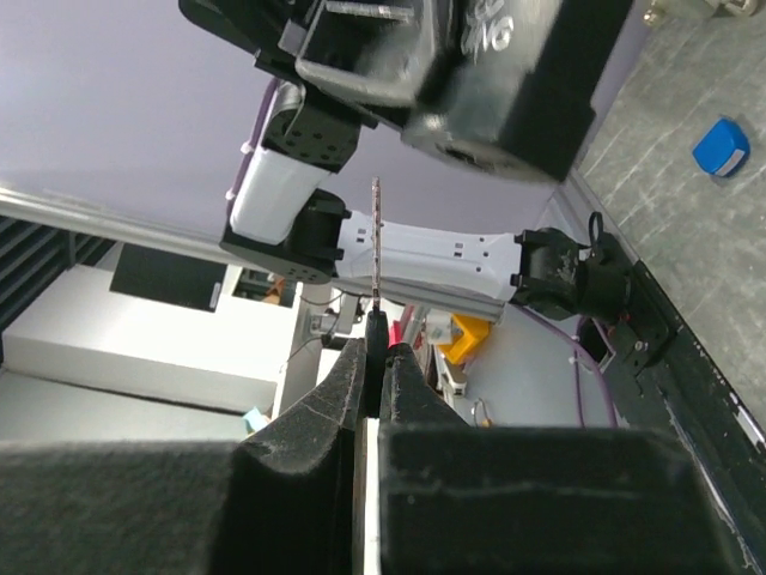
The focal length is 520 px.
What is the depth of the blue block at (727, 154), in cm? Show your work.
Physical size ≈ 4.6 cm
Opposite edges: (706, 133), (740, 167)
Apparent size = √((740 - 706)² + (167 - 133)²) = 48 px
Depth = focal length · physical size / apparent size = 520 · 4.6 / 48 = 49.8 cm
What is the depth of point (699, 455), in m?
0.453
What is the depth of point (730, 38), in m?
0.536
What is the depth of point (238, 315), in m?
3.738
